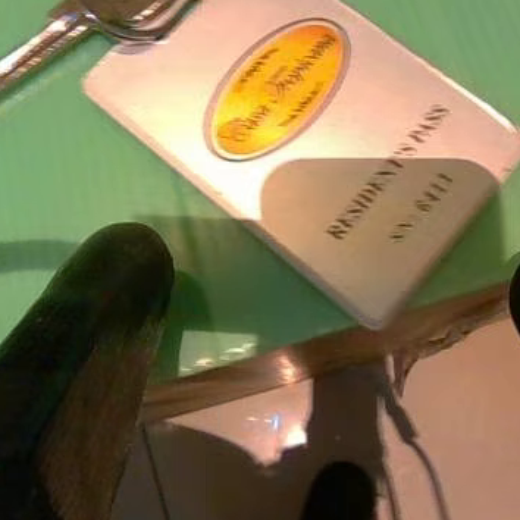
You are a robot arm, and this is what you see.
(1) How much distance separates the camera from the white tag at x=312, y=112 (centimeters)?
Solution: 12.7 cm
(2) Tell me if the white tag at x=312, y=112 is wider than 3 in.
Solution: no
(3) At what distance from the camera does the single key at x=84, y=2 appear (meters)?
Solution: 0.132 m
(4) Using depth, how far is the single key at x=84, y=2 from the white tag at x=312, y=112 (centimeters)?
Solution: 5.8 cm
